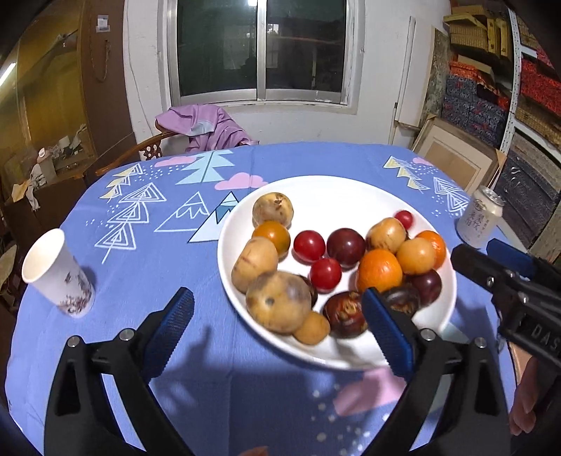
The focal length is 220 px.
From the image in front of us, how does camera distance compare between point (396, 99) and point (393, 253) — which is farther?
point (396, 99)

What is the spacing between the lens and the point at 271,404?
12.3 centimetres

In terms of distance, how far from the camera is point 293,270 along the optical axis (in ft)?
0.69

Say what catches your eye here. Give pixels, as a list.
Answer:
- paper cup (56, 274)

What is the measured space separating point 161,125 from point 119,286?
2.973ft

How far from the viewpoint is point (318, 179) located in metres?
0.29

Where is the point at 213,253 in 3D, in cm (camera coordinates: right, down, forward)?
(-7.2, 2.5, 23.6)

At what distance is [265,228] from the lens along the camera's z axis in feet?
0.67

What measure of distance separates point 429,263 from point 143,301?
0.27 metres

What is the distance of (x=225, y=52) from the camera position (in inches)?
36.39

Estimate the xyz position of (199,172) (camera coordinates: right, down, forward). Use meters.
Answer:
(-0.144, -0.109, 0.371)

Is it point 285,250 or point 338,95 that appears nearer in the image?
point 285,250

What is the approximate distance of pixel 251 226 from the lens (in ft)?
0.79

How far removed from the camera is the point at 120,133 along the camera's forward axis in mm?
867

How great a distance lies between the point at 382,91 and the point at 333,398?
1490 millimetres

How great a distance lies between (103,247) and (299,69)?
134.4 centimetres

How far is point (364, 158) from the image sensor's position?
43.7 centimetres

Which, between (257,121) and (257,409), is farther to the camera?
(257,121)
